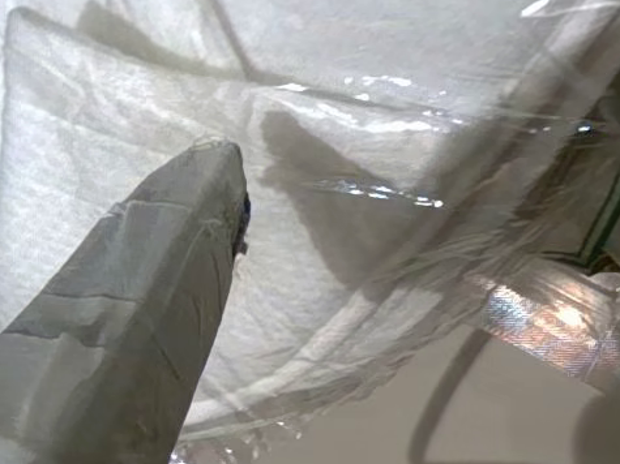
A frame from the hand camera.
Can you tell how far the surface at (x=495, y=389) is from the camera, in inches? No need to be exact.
11 in.
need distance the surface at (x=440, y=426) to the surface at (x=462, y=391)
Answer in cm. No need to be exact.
2 cm.
